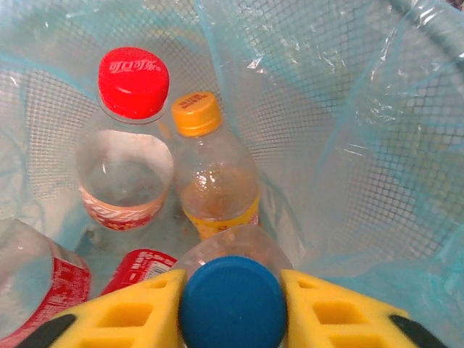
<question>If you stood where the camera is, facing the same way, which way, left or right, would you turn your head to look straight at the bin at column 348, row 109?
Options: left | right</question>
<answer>right</answer>
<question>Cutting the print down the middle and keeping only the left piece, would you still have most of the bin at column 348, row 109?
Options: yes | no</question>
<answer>no</answer>
